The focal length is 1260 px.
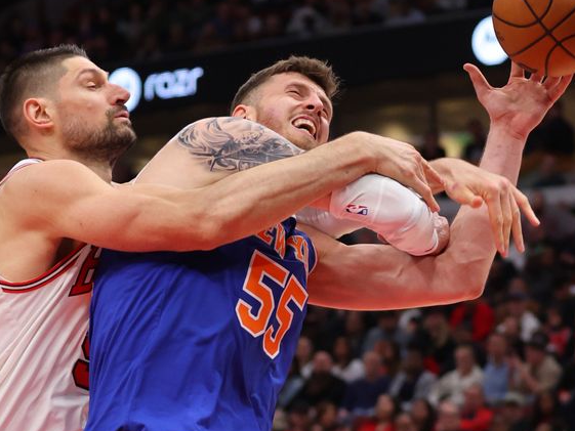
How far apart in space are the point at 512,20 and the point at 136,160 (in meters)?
21.4

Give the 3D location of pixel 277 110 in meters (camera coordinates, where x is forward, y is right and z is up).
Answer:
(4.50, -0.04, 0.38)

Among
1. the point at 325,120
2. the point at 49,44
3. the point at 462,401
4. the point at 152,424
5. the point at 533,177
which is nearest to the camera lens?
the point at 152,424

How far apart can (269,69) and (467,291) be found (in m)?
1.12

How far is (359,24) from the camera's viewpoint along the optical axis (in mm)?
20153

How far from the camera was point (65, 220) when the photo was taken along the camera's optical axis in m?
3.83

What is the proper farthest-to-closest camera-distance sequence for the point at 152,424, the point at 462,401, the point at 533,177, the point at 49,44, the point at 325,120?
the point at 49,44, the point at 533,177, the point at 462,401, the point at 325,120, the point at 152,424

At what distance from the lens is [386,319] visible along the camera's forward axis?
14744mm

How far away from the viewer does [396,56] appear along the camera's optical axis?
1983 centimetres

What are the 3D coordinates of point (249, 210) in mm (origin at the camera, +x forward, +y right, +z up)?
(3670, -110, 15)

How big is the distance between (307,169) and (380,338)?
441 inches

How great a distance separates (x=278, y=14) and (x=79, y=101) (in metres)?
17.3

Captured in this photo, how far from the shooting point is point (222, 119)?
13.2 ft

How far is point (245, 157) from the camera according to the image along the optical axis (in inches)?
155

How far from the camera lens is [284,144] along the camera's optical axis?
3999mm

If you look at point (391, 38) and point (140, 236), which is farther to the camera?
point (391, 38)

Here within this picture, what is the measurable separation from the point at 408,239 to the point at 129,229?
96 centimetres

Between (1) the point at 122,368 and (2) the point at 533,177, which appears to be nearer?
(1) the point at 122,368

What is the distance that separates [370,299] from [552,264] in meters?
10.5

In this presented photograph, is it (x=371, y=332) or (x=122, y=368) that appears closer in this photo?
(x=122, y=368)

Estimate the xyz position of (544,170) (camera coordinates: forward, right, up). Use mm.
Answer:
(17921, 3660, 642)

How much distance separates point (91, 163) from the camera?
4287mm

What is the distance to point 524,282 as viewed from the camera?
48.0ft
